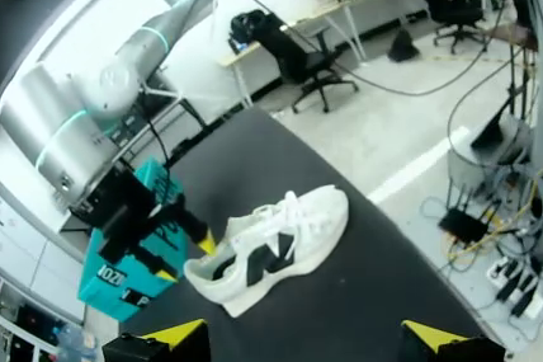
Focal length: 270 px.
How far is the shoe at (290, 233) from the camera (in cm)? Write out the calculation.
True size ≈ 27.6 cm
Edges: (197, 290), (347, 199)
Apparent size = √((347 − 197)² + (290 − 199)²) = 175 px
Distance = focal length × true size ÷ apparent size = 270 × 27.6 ÷ 175 = 42.6 cm
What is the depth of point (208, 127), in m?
3.064
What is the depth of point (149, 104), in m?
2.270
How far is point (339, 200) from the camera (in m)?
0.424
